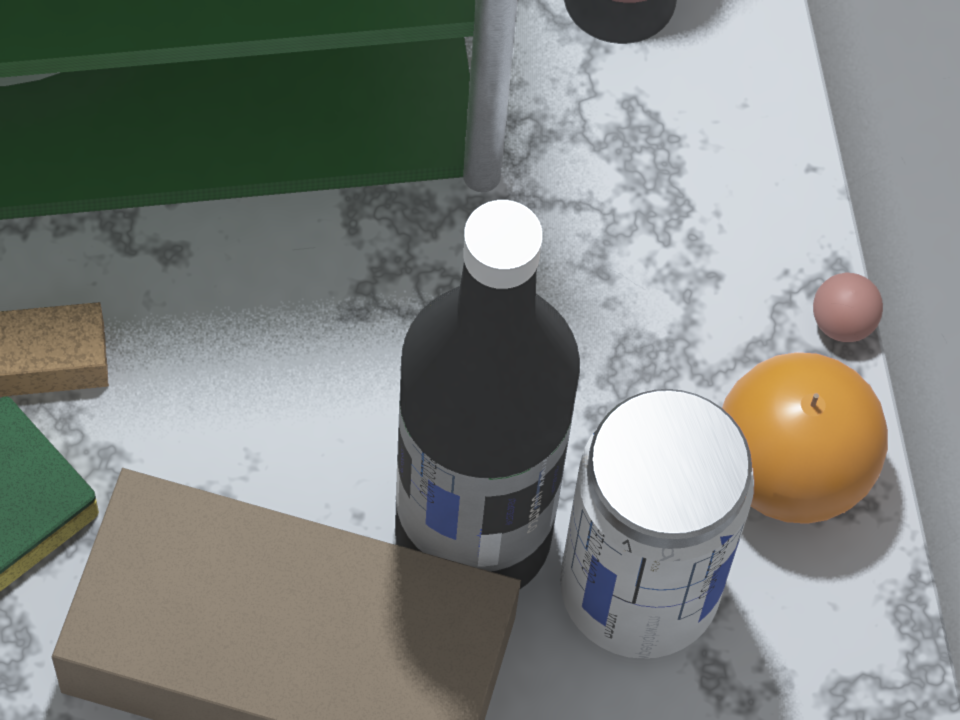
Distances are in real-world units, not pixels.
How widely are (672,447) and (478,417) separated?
0.327 ft

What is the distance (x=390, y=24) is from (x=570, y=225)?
0.579ft

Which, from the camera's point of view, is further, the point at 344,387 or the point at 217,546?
the point at 344,387

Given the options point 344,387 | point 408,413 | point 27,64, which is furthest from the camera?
point 344,387

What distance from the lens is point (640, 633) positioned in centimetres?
133.8

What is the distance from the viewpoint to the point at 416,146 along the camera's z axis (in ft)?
4.836

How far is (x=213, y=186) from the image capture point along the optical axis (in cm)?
145.9

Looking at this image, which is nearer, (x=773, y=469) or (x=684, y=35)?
(x=773, y=469)

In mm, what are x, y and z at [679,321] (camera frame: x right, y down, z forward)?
(99, -19, 1452)

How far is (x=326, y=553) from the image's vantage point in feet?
4.381

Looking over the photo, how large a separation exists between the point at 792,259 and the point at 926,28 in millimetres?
1036

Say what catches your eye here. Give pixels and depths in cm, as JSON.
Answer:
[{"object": "ball", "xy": [847, 307], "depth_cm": 142.2}, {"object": "box", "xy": [274, 617], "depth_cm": 132.1}]

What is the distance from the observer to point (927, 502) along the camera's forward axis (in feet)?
7.440

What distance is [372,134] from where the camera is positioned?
147.6 cm

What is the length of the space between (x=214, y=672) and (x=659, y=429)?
0.231 meters

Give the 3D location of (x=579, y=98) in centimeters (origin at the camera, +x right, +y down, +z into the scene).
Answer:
(5.1, -13.5, 150.5)

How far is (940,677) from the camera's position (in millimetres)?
1376

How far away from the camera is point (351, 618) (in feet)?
4.338
